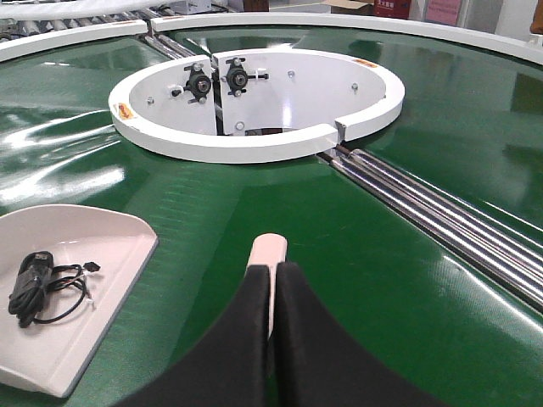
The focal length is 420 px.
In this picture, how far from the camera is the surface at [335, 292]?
46.5 cm
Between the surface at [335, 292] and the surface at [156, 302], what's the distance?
19.5 cm
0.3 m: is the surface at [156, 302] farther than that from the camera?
yes
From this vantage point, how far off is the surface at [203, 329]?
42.5 cm
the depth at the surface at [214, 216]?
58.5 cm
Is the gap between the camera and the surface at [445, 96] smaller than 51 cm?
no
